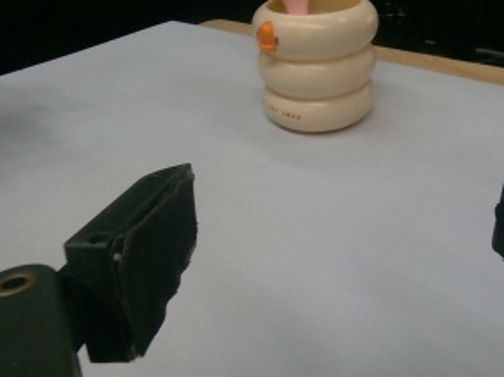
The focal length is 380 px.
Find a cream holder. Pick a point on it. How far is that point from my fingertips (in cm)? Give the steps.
Where the fingertips would meet: pixel (337, 188), depth ≈ 11.2 cm
Cream holder: pixel (316, 56), depth ≈ 28.7 cm
Forward = object depth - fingertip depth = 28.7 - 11.2 = 17.5 cm
Right of the fingertips ≈ -0.1 cm
Down from the fingertips ≈ -8.9 cm
Straight-line distance = sqrt(forward^2 + right^2 + down^2) = sqrt(17.5^2 + (-0.1)^2 + (-8.9)^2) = 19.6 cm
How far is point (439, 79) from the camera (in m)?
0.404
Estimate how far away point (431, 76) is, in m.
0.413
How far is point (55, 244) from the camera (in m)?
0.243
